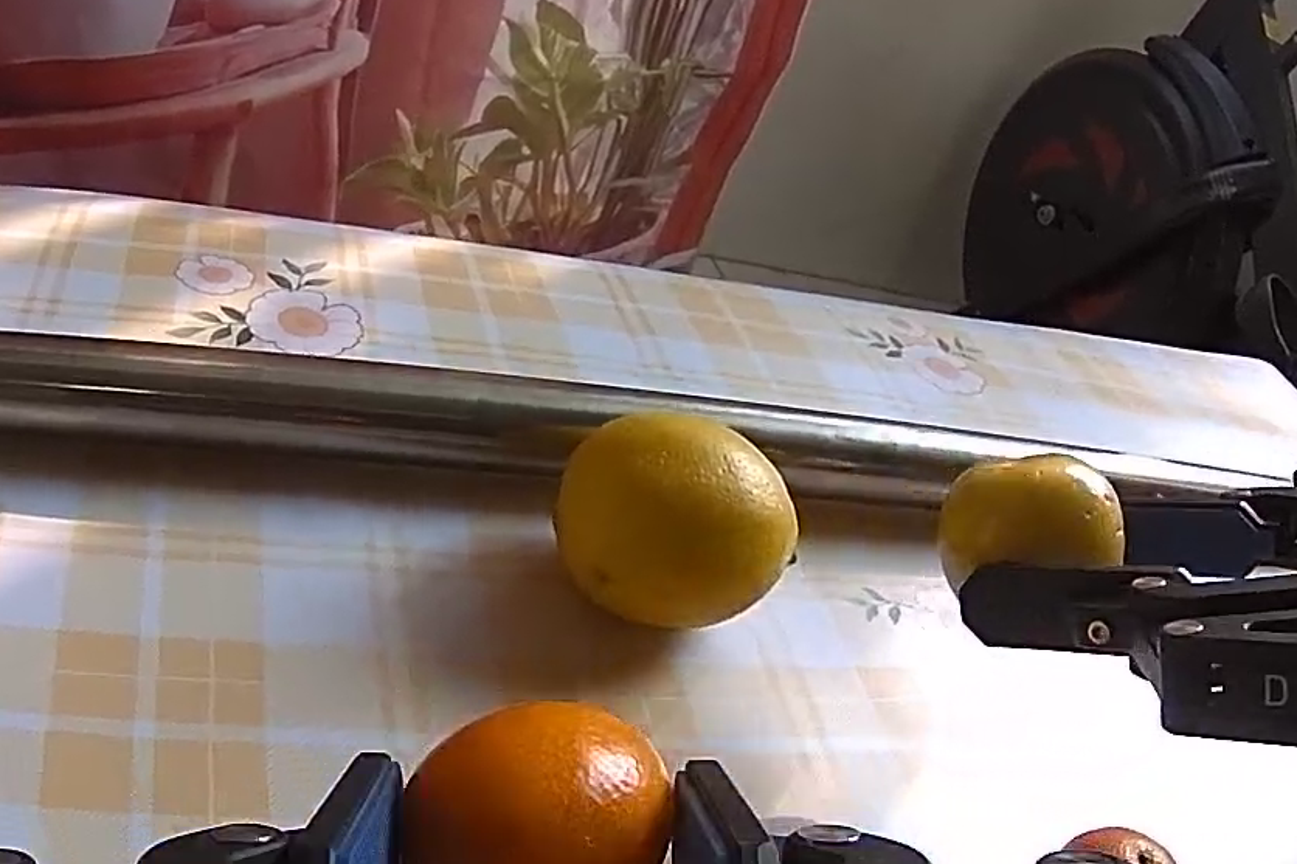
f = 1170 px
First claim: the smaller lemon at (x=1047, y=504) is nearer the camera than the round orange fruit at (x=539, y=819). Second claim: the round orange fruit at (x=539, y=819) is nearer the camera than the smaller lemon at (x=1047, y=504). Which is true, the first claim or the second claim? the second claim
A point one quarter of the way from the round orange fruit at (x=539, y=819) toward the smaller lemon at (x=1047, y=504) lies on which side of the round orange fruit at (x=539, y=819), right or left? right
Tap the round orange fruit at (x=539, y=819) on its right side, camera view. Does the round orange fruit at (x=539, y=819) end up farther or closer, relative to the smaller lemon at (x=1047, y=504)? farther
